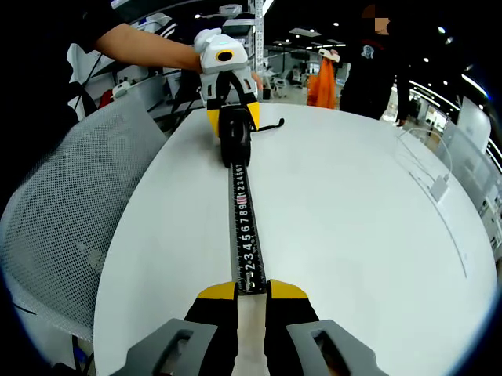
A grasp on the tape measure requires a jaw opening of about 2.3 centimetres.
